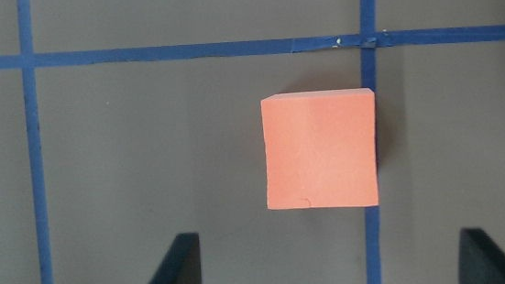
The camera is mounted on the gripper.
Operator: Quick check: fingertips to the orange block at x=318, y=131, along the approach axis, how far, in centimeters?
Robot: approximately 6.7 cm
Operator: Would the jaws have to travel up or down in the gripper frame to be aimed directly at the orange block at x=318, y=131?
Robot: up
